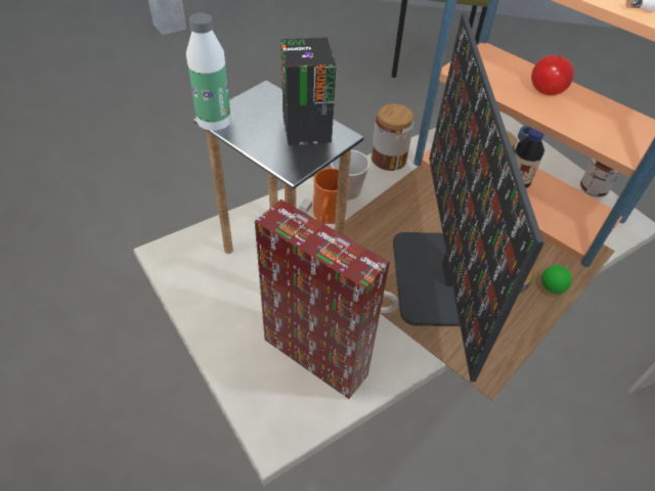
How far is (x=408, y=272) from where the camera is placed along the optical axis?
1.069 metres

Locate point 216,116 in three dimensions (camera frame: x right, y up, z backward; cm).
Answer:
(-16.3, 19.1, -83.7)

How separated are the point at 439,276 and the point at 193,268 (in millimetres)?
464

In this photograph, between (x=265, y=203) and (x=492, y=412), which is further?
(x=492, y=412)

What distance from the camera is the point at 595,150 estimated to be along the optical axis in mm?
969

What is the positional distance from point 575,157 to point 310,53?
7.199 feet

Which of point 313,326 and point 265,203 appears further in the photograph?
point 265,203

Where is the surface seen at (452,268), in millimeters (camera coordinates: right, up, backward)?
(215, -40, -965)

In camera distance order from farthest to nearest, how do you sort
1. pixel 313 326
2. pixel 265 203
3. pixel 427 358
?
pixel 265 203 > pixel 427 358 > pixel 313 326

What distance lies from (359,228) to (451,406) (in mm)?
881

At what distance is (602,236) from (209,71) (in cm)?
75.7

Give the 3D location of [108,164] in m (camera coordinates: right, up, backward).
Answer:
(-0.937, 0.349, -2.446)

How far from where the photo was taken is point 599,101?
1.067 m

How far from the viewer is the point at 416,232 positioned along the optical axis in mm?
1137

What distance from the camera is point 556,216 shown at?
117.4 centimetres

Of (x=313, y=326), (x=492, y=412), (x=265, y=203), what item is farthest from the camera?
(x=492, y=412)

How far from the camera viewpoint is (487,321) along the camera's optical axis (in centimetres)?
77.0

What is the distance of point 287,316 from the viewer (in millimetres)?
863

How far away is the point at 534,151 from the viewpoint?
115.4 cm

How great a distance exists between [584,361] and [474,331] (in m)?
1.272

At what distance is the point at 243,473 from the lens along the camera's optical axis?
5.289ft

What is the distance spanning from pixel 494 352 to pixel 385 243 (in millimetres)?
300
